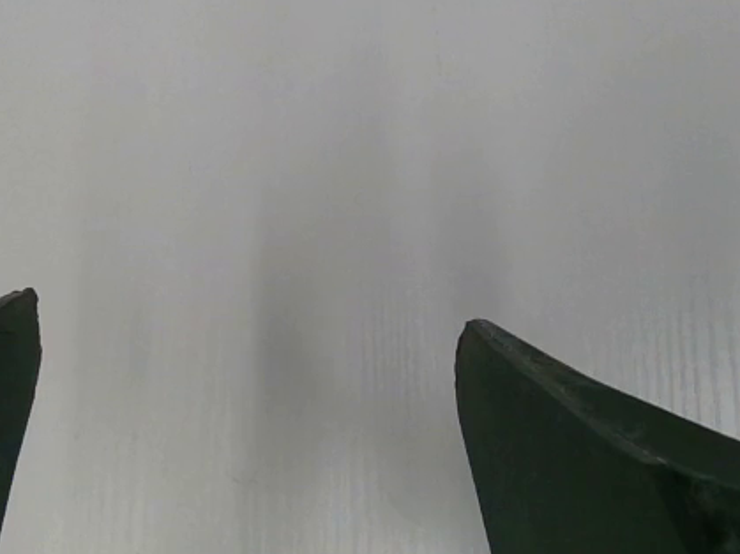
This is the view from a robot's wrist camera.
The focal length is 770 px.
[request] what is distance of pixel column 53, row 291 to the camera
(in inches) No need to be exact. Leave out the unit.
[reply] 11
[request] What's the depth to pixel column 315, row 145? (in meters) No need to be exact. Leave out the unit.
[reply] 0.27
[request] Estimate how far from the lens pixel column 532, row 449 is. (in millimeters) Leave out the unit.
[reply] 113
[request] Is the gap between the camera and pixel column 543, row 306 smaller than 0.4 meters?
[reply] Yes
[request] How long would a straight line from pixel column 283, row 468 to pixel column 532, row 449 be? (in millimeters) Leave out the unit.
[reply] 156
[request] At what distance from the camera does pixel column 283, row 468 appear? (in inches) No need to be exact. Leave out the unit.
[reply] 10
